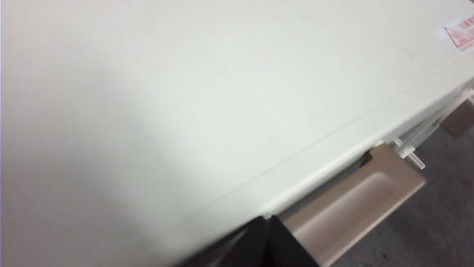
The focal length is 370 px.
- Looking down the gripper's axis, how far ahead of the tips is the red-and-white warning label seen at (469, 30)?
- 11.4cm
- Relative to the hand, does the red-and-white warning label seen at (469, 30) fall on the left or right?
- right
- how far up or down should you move the gripper, in its own frame, to line up on the red-and-white warning label seen at (469, 30)?
- 5.3cm up
